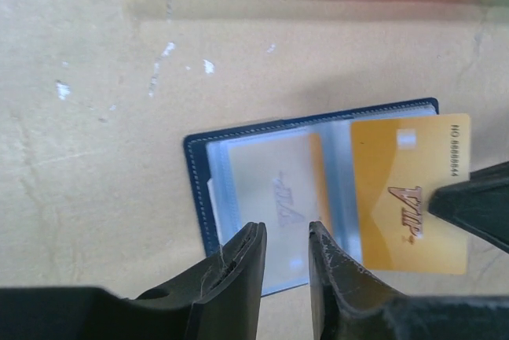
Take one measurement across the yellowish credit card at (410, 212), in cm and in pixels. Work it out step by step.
Actual size ~ 8.0 cm
Edges: (410, 118), (410, 271)
Size in pixels = 271 - 118 = 153 px
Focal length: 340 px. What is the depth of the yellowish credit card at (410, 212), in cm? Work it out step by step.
Distance from the camera = focal length * actual size / size in pixels = 340 * 8.0 / 153 = 17.8 cm
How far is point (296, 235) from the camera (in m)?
0.21
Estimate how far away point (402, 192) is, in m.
0.17
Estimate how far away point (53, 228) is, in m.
0.17
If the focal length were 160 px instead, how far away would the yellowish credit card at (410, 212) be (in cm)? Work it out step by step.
Distance from the camera = focal length * actual size / size in pixels = 160 * 8.0 / 153 = 8.4 cm
